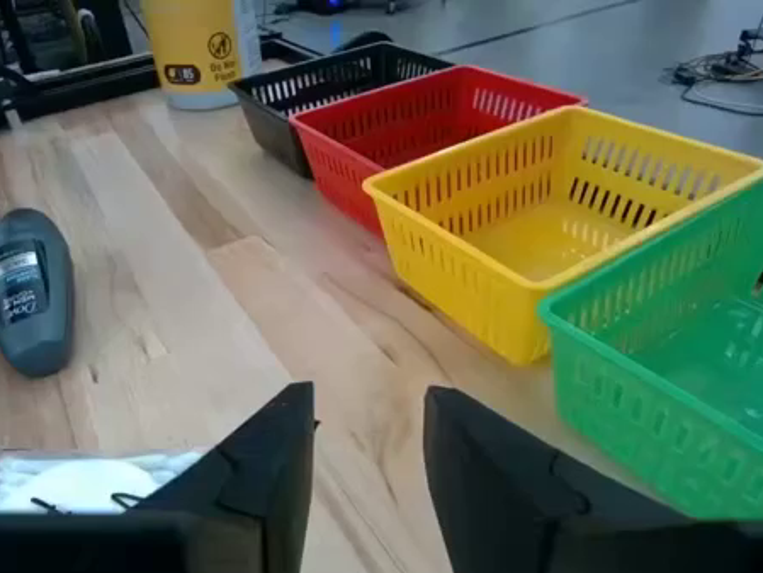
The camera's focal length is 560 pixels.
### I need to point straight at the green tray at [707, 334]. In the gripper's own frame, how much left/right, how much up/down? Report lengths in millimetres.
right 167 mm, down 43 mm

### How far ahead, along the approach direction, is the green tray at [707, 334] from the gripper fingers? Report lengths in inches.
5.3 in

